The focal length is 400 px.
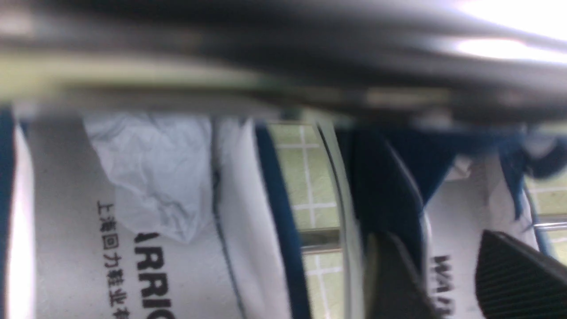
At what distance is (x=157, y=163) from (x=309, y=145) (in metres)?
0.097

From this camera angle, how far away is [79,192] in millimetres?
207

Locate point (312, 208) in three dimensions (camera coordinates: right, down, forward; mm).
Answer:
(17, 28, 251)

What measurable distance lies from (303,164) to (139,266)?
113mm

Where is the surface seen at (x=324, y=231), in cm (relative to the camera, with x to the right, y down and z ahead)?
(2.4, 4.2, 25.0)

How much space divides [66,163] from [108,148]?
21 millimetres

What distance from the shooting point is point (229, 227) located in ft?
0.743

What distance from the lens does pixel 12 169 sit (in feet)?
0.641

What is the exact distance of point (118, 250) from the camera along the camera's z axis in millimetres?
205

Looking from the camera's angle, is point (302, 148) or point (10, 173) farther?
point (302, 148)

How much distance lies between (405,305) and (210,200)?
159 millimetres

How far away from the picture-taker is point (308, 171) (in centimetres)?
25.7

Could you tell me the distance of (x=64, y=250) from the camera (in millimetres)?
197

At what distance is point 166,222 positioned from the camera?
0.216 m

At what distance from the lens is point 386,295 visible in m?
0.087

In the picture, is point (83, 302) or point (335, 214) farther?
point (335, 214)

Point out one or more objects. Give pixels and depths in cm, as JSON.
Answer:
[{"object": "white insole", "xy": [451, 221], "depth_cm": 28.6}]
